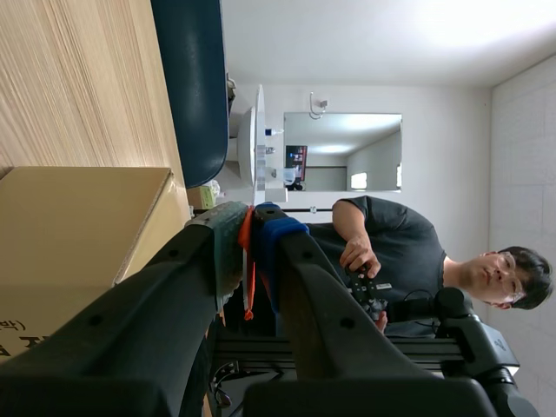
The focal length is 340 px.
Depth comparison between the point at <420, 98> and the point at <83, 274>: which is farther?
point at <420, 98>

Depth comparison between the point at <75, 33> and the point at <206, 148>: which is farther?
point at <206, 148>

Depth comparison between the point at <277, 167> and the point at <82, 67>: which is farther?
point at <277, 167>

